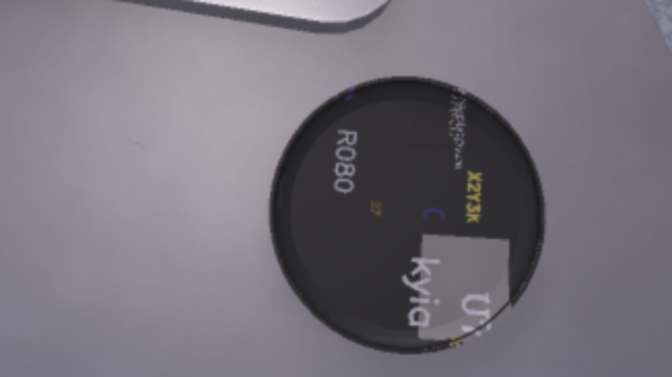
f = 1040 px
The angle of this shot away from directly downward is 6°.
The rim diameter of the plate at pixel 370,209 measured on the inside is 13.6 cm.
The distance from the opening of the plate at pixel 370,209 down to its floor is 0.8 cm.
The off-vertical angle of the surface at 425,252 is 90°.
